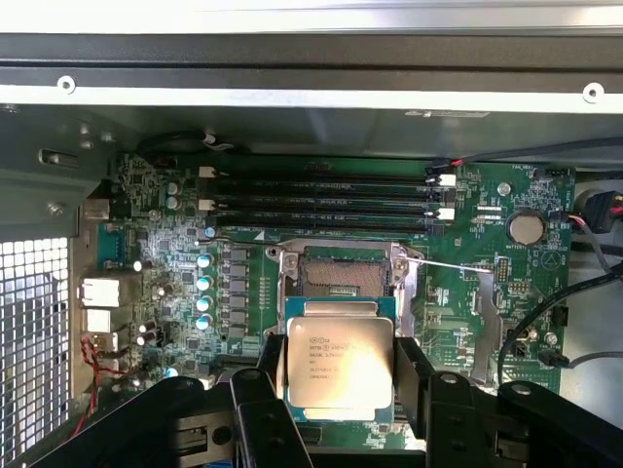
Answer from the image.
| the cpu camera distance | 14.1 cm |
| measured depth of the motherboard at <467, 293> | 25.0 cm |
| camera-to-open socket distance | 24.9 cm |
